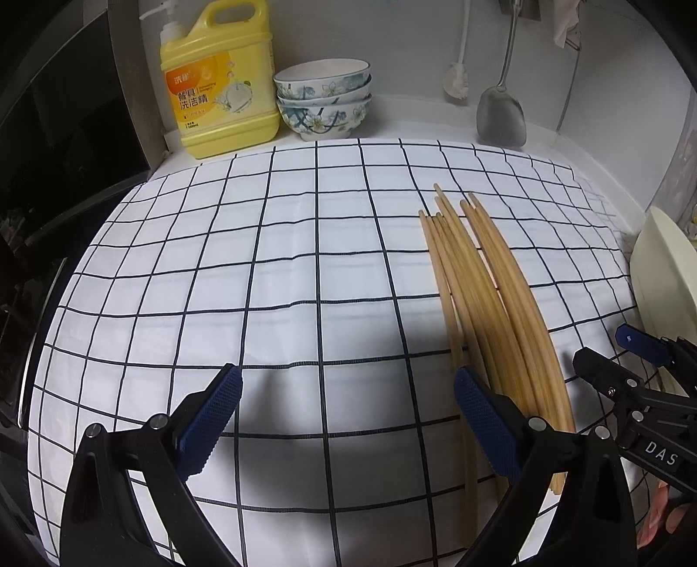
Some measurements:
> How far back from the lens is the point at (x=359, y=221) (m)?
0.205 m.
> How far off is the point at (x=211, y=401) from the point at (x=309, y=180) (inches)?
8.4 in.
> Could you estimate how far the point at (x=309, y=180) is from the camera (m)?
0.237 m.
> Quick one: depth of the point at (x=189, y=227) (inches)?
8.1 in.
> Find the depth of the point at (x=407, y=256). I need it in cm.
18.4 cm.
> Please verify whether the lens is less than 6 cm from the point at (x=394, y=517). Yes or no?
No.
